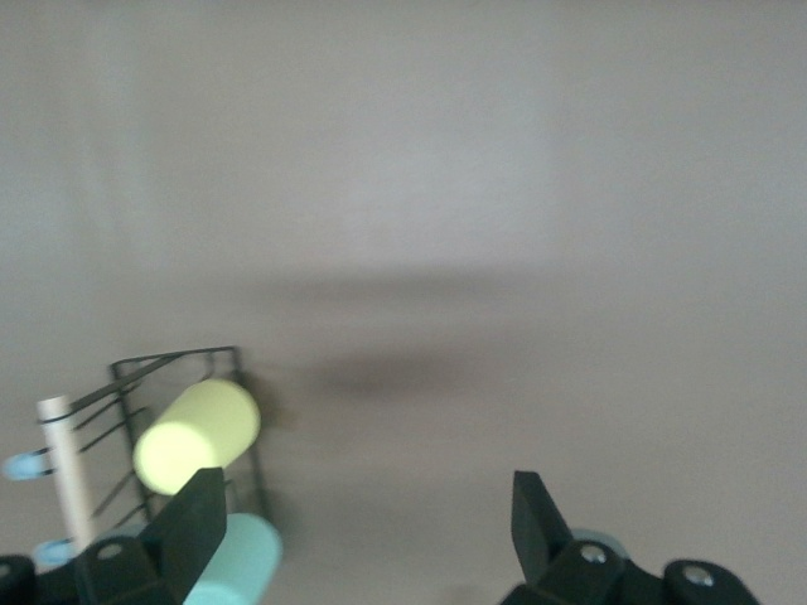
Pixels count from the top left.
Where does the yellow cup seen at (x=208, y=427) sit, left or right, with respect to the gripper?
left
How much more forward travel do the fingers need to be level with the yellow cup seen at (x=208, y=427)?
around 20.8cm
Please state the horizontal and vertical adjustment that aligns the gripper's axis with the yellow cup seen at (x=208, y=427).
left by 14.0cm, down by 6.0cm
